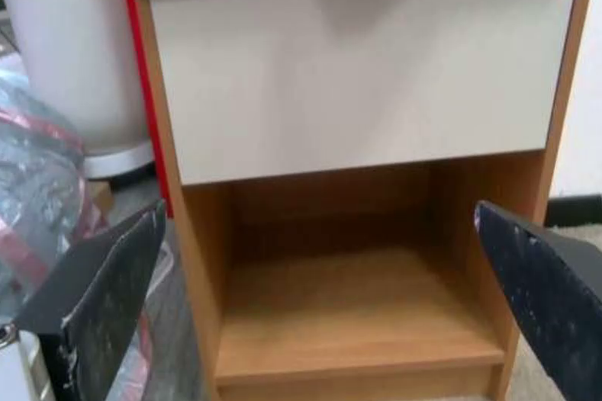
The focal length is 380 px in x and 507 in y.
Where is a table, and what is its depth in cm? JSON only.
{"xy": [362, 104], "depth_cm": 34.2}
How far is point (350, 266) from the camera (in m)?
0.622
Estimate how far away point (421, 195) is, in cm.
72.4
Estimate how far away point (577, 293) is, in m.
0.080
